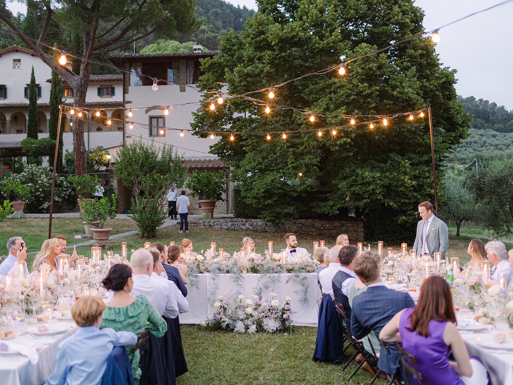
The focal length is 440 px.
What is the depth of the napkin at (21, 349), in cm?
317.0
